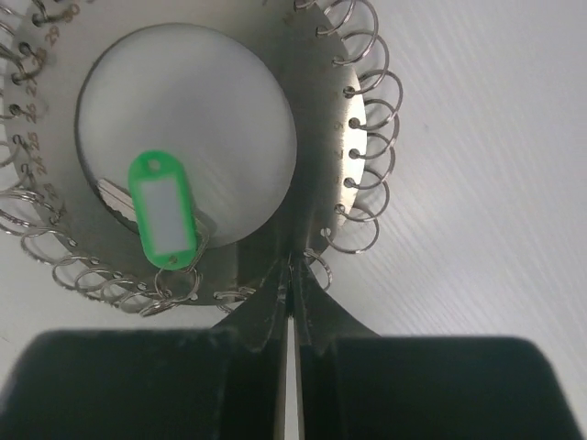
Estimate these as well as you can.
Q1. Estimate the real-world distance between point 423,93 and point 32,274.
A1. 18.8 centimetres

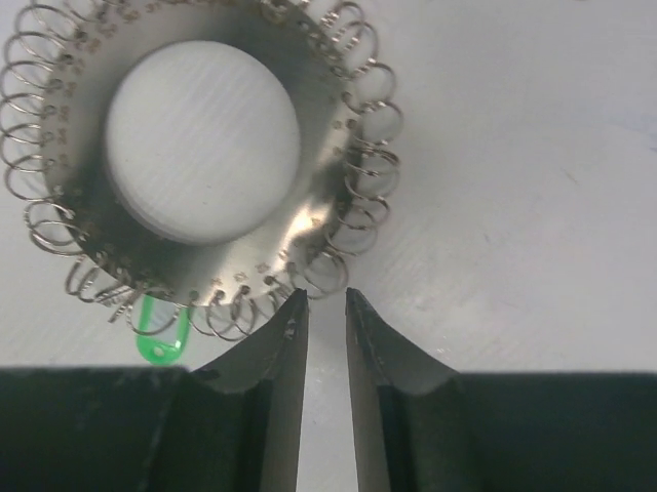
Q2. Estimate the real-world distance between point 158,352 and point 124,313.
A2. 2.4 centimetres

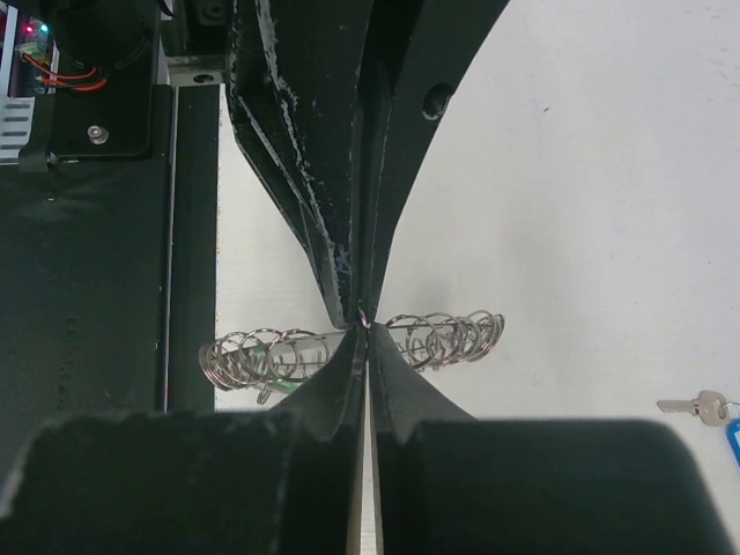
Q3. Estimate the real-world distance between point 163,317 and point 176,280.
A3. 2.8 centimetres

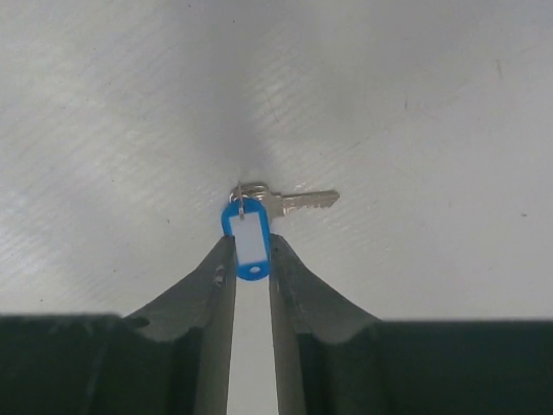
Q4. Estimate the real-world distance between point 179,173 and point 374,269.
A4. 11.7 centimetres

